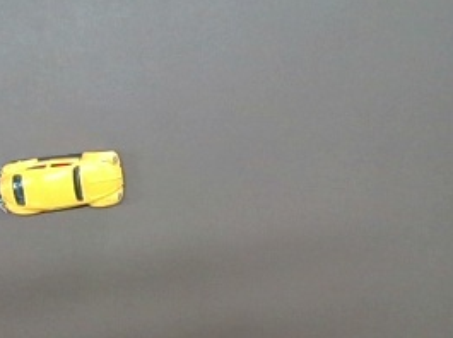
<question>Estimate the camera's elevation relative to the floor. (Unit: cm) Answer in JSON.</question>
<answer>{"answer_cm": 58.2}</answer>
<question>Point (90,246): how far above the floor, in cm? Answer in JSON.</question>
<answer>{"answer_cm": 0.0}</answer>
